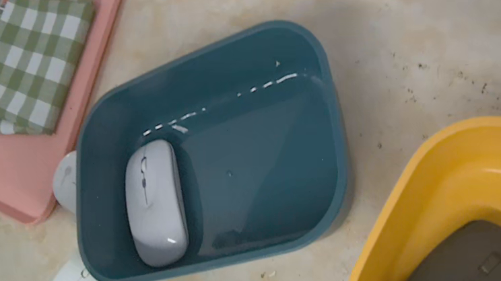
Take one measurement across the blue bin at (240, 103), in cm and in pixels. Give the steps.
True span ≈ 16.7 cm
Edge pixels: (182, 57), (228, 263)
Apparent span = sqrt((228 - 182)^2 + (263 - 57)^2) = 211 px
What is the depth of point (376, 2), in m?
0.38
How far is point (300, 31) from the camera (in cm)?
32.3
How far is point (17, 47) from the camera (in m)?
0.56
